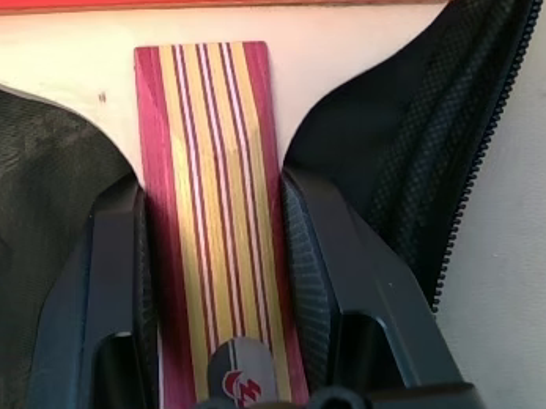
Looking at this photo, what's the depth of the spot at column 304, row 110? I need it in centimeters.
11.8
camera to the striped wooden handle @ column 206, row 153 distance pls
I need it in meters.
0.110
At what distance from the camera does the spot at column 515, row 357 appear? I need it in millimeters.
137
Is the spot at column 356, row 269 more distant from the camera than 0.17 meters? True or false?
false
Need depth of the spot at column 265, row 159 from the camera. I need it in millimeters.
113
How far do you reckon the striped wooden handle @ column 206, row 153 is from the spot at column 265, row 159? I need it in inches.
0.4
